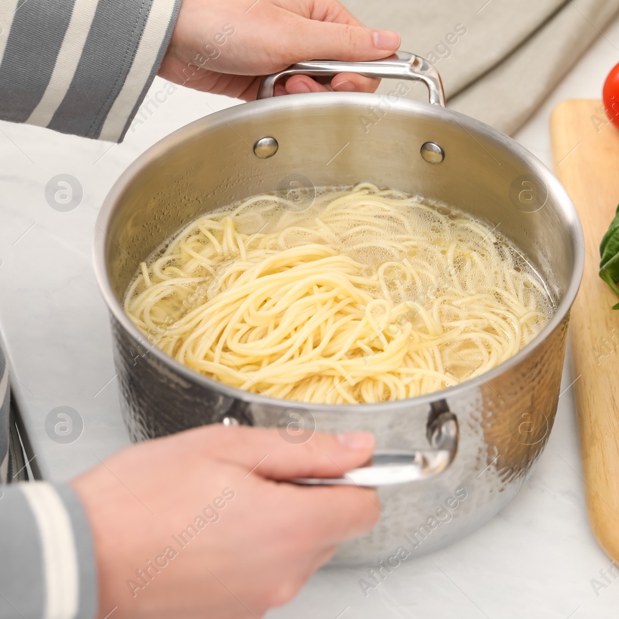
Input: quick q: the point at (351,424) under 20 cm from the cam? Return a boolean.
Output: False
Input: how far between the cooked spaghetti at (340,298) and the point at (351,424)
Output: About 15.0 cm.
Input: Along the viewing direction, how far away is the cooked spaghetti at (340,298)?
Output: About 59.1 cm.
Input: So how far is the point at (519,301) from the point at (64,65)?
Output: About 25.3 cm.
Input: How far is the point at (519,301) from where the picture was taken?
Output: About 60.8 cm.
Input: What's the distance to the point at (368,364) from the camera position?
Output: About 55.2 cm.
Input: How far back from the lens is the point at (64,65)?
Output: About 57.5 cm.
